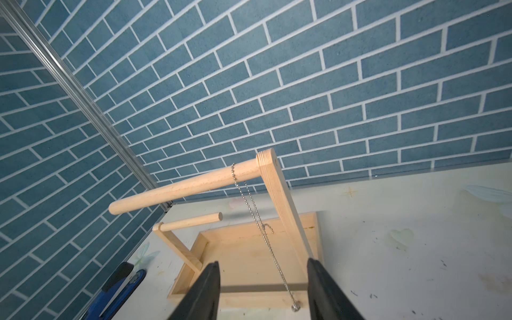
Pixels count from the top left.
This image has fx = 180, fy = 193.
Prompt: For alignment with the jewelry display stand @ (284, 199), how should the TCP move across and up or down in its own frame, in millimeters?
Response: Go 26 millimeters to the right and 25 millimeters down.

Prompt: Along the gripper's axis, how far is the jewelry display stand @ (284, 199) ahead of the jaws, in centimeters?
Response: Roughly 9.1 centimeters ahead of the tips.

